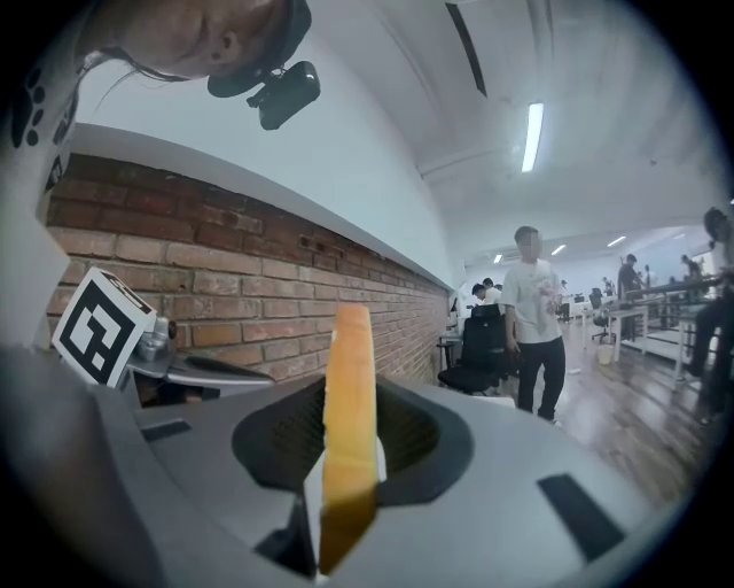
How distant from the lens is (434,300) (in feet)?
6.003

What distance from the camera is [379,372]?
81.5 cm

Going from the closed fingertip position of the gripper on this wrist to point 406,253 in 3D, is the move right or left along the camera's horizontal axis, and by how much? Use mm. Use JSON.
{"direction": "right", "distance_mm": 244}

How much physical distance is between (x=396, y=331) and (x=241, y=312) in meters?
0.824

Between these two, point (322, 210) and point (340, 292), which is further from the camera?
point (340, 292)

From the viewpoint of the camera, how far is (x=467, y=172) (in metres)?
1.927

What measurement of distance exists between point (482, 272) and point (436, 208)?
2.785m

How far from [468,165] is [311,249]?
2.434m

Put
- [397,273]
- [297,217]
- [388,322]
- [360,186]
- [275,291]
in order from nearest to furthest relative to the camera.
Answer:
[275,291], [297,217], [360,186], [388,322], [397,273]

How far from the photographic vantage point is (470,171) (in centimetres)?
189.7

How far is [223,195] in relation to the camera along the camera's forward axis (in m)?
0.336

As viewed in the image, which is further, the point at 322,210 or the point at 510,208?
the point at 510,208

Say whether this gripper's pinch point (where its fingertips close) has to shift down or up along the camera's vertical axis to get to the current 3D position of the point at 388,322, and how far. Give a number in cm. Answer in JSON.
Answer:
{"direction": "down", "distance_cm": 10.7}

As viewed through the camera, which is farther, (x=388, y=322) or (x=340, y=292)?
(x=388, y=322)

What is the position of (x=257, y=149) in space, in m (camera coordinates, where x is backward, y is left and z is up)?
(-0.291, 0.243, 0.328)

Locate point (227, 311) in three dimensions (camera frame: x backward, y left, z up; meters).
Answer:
(-0.344, 0.319, -0.043)

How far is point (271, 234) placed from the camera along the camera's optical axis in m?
0.452

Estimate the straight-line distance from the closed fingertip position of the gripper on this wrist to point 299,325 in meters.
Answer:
0.443

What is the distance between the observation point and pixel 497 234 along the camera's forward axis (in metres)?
2.433

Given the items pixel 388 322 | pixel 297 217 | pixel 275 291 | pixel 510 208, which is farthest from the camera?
pixel 510 208

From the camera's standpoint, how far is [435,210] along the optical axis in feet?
7.018

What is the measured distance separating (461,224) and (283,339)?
327.2 cm

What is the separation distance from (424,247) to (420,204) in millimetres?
465

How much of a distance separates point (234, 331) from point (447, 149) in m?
2.711

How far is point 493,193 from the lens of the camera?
7.465 ft

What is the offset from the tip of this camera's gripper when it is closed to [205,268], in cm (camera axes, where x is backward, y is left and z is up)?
(-20.2, 34.9, 11.0)

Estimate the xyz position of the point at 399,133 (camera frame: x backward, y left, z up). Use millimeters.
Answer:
(-1429, -375, 1680)
